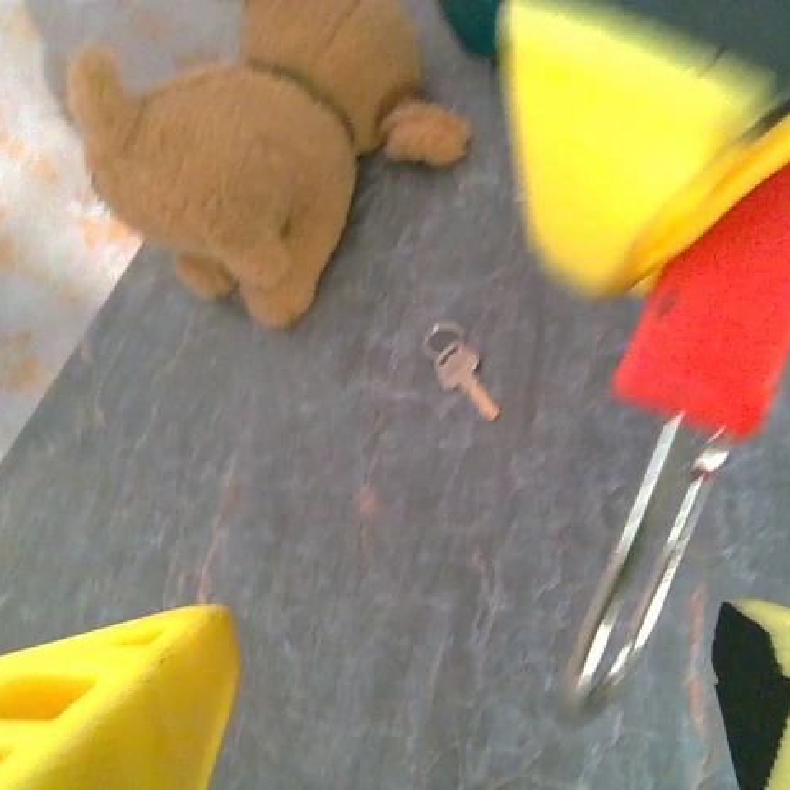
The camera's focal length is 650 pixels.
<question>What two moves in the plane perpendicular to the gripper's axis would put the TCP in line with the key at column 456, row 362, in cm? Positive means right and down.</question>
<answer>-1, 6</answer>
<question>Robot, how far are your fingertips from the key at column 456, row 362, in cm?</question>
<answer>26</answer>
